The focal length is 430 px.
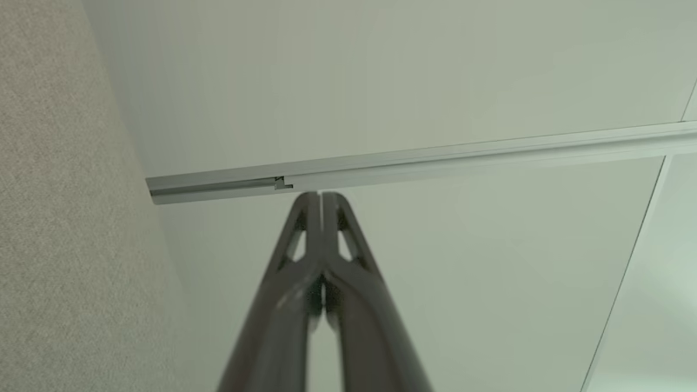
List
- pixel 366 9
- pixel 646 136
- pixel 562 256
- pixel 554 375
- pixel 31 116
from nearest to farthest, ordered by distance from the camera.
pixel 31 116 < pixel 366 9 < pixel 646 136 < pixel 562 256 < pixel 554 375

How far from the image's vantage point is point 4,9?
8.23 inches

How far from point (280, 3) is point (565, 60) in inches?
18.32

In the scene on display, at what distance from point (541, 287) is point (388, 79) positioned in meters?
0.60

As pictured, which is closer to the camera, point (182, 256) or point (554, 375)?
point (182, 256)

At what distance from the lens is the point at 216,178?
75.1cm

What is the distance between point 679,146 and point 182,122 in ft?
2.88

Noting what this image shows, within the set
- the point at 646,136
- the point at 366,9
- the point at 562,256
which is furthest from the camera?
the point at 562,256

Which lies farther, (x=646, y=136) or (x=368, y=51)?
(x=646, y=136)

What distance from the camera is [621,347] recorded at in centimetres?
108.5

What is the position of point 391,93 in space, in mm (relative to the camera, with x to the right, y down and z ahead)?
(71, -169, 701)

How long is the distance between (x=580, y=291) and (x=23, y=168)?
1.06 metres

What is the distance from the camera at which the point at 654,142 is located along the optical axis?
30.78 inches

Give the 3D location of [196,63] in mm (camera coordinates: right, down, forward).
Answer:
(-231, -202, 631)

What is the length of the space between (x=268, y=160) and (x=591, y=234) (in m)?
0.67

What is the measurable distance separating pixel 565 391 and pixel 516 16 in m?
1.02

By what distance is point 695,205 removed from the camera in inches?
34.10

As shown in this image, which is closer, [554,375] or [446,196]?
[446,196]

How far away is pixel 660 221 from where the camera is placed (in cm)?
88.1

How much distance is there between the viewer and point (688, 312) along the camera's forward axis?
1036 millimetres

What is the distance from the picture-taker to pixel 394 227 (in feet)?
2.77

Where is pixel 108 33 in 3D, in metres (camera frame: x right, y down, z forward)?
(-0.349, -0.236, 0.590)

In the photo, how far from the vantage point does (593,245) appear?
91.7 centimetres
